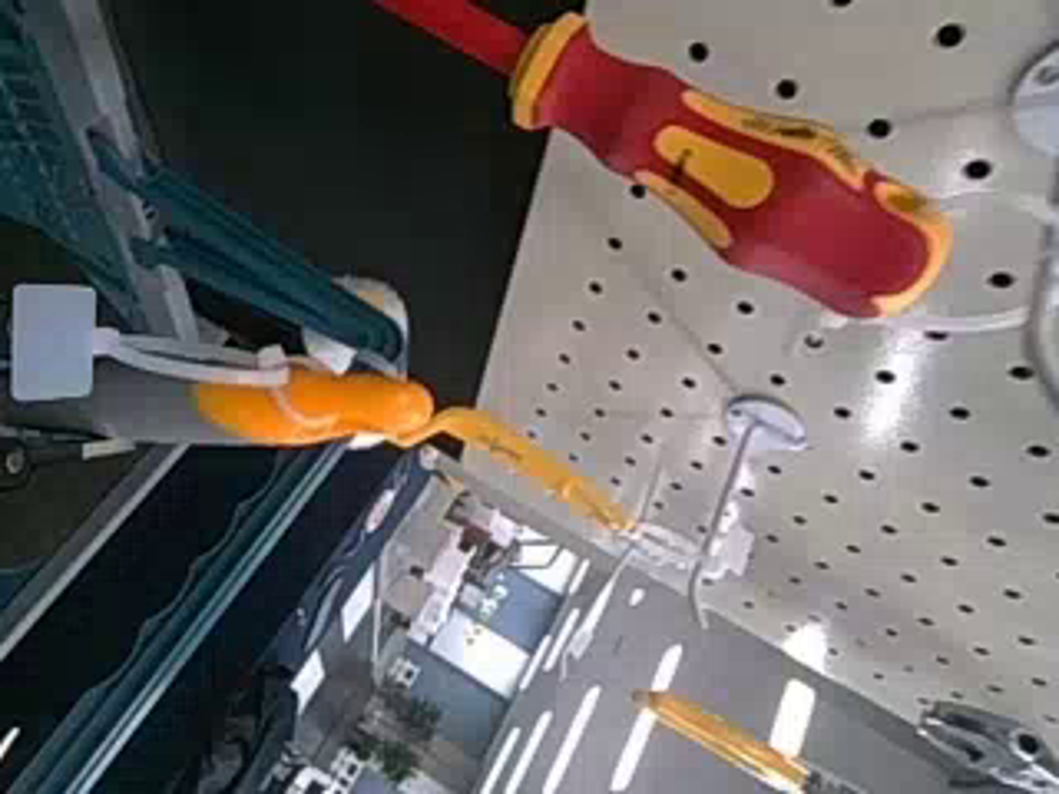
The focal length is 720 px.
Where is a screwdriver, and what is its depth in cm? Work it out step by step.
Pixel: (785, 203)
Edges: (482, 61), (940, 269)
Size in pixels = sqrt((940 - 482)^2 + (269 - 61)^2) = 503 px
Physical size: about 11.0 cm
Distance = focal length * physical size / size in pixels = 720 * 11.0 / 503 = 15.7 cm
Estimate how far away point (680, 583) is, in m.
0.50
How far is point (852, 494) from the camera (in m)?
0.33
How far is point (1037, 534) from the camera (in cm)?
29.2
